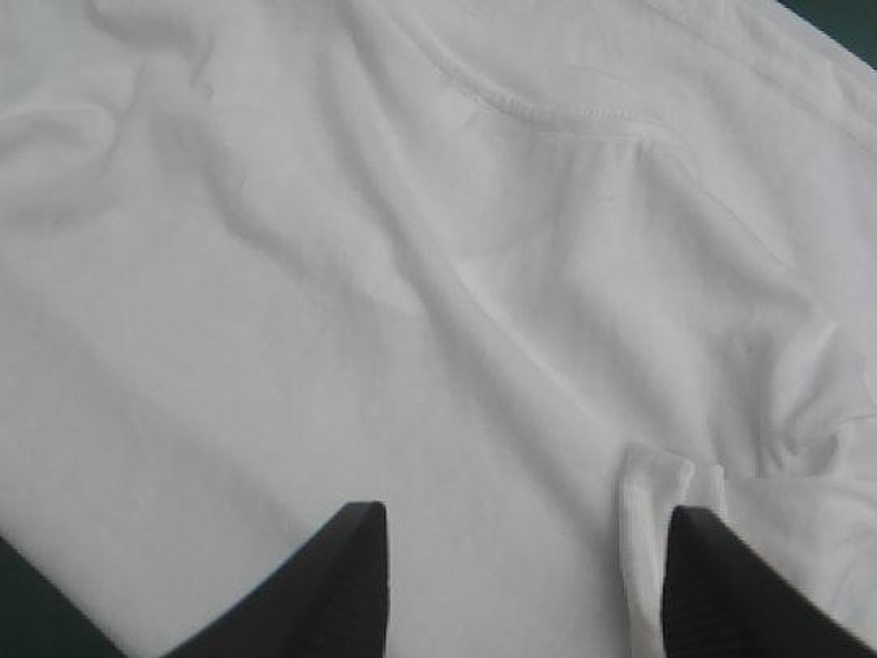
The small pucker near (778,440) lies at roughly twenty-six centimetres from the camera.
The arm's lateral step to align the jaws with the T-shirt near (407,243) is four centimetres to the left.
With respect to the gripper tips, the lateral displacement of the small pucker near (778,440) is eight centimetres to the right.
